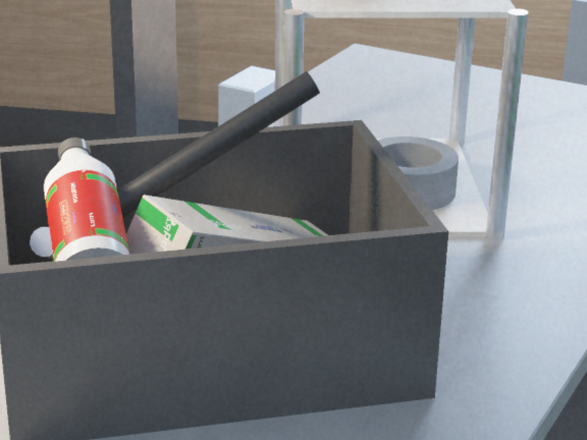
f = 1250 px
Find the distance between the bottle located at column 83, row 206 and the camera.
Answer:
About 1.06 m
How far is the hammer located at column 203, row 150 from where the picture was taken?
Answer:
About 1.16 m
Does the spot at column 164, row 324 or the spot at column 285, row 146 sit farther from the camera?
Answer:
The spot at column 285, row 146
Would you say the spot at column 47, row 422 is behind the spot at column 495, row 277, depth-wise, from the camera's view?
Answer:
No
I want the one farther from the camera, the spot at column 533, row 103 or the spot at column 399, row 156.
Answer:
The spot at column 533, row 103
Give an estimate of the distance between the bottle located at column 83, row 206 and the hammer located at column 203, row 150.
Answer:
About 0.15 m
